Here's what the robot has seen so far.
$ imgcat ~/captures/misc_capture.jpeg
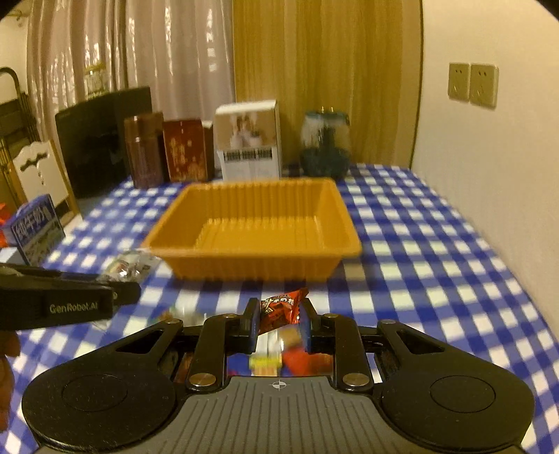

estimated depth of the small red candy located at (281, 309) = 14.4 cm.
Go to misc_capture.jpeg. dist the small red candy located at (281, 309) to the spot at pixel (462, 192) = 54.2 cm.
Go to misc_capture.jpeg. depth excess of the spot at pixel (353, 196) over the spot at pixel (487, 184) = 16.8 cm.
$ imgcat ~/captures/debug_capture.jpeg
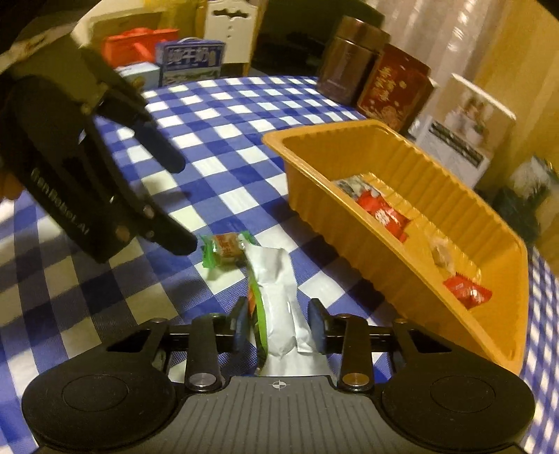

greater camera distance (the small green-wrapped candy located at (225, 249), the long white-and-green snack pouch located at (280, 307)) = The small green-wrapped candy.
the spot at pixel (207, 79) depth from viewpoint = 76.7 cm.
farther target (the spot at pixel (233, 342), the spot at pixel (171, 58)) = The spot at pixel (171, 58).
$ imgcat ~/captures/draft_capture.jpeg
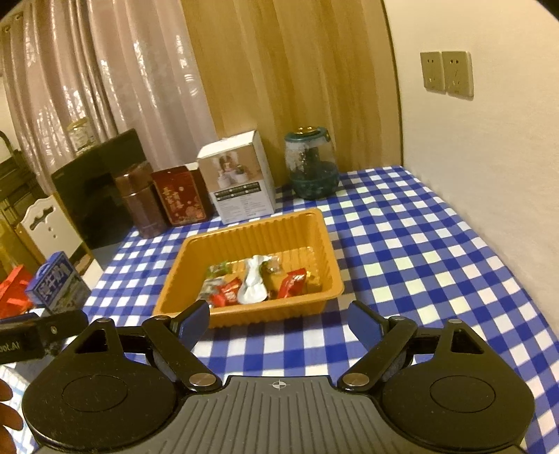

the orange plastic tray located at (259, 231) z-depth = 48.8 cm.
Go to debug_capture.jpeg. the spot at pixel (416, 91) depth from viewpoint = 37.2 cm.
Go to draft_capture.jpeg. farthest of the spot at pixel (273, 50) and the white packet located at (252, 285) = The spot at pixel (273, 50).
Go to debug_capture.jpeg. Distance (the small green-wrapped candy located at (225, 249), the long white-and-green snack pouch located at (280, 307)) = 6.8 cm.
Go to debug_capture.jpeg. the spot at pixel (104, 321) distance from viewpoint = 13.5 cm.
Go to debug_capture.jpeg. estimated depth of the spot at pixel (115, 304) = 14.5 cm.
